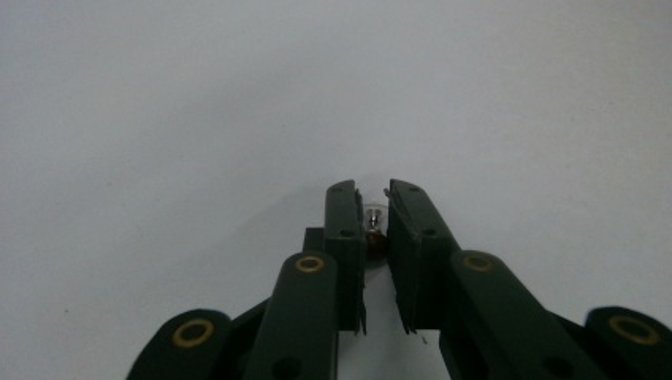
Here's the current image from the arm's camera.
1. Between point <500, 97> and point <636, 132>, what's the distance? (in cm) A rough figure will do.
5
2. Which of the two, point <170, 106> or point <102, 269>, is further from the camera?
point <170, 106>
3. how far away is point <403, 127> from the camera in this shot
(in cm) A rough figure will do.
13
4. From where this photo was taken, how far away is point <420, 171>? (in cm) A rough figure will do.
12
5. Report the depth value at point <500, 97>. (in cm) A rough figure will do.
14
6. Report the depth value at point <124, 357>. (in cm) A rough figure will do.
10
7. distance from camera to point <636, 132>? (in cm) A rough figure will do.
13
